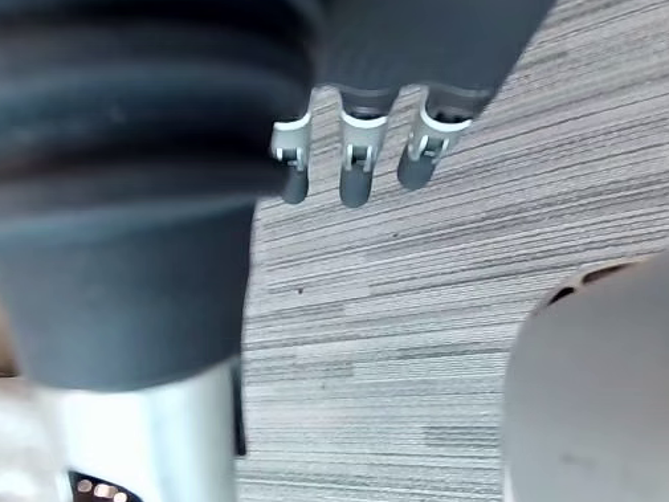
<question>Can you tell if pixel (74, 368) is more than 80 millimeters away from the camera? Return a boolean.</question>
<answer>false</answer>
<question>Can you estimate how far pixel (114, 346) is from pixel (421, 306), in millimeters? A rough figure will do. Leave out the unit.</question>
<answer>560</answer>
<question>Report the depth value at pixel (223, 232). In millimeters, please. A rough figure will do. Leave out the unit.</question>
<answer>62</answer>
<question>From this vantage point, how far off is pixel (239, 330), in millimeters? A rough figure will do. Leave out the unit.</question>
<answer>71</answer>
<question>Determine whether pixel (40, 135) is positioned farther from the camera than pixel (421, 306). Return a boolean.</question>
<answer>false</answer>
